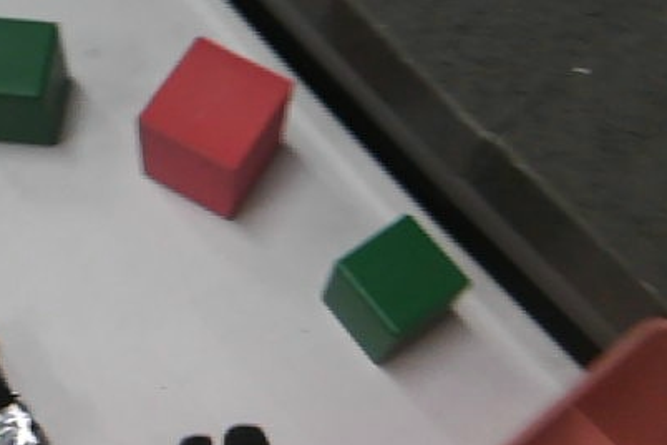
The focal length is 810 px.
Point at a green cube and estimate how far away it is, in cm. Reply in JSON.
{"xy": [395, 283], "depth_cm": 39.4}
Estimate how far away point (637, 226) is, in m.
0.359
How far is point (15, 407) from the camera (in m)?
0.392
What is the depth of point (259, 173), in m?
0.468
